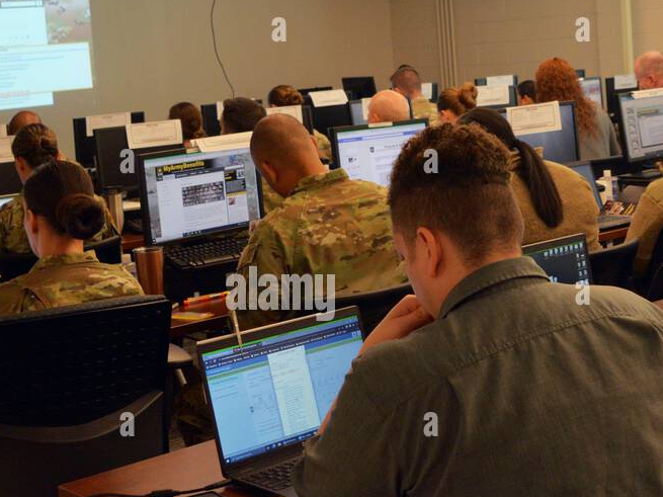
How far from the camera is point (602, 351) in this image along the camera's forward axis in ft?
5.32

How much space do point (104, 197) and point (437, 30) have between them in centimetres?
814

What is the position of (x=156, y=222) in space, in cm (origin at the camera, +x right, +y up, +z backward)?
(-70, 10, -493)

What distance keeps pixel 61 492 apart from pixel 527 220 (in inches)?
72.6

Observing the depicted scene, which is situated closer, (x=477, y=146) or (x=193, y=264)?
(x=477, y=146)

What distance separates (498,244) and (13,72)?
32.9ft

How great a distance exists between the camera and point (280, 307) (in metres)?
3.46

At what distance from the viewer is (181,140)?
21.4 ft

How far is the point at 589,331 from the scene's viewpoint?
1.62 meters

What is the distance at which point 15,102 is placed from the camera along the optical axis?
11115 millimetres

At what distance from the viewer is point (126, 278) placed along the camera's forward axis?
9.95ft

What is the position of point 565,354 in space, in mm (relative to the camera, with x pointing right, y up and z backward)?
(300, -137, -1597)

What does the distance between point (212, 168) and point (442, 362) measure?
143 inches

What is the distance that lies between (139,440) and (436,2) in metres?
11.6

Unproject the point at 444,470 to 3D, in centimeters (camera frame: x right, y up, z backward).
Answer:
(15, -28, -158)

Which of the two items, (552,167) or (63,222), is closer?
(63,222)

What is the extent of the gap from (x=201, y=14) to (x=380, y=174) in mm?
7810

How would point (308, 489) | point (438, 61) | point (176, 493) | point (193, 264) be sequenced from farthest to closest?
1. point (438, 61)
2. point (193, 264)
3. point (176, 493)
4. point (308, 489)

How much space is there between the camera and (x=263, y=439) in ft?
7.31

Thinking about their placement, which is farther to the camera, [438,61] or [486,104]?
[438,61]

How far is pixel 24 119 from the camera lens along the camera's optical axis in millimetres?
7513

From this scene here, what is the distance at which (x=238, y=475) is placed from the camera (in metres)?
2.17

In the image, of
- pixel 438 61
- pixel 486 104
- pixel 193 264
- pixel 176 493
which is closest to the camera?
pixel 176 493
